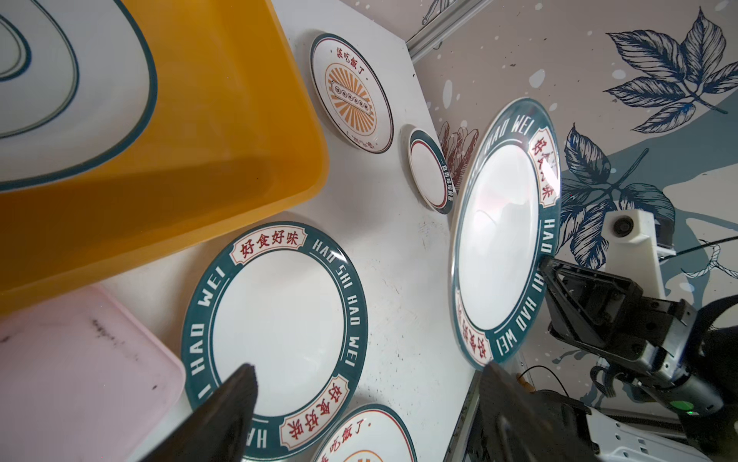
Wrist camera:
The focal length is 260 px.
Q: After going 70 centimeters forward, am I still short of the lettered plate at <349, 89>? Write 1 for yes and 0 for no.
A: 0
Q: What's the lateral misalignment of the lettered plate at <349, 89> relative to the jaws, in centimeters?
A: left by 2.3 centimeters
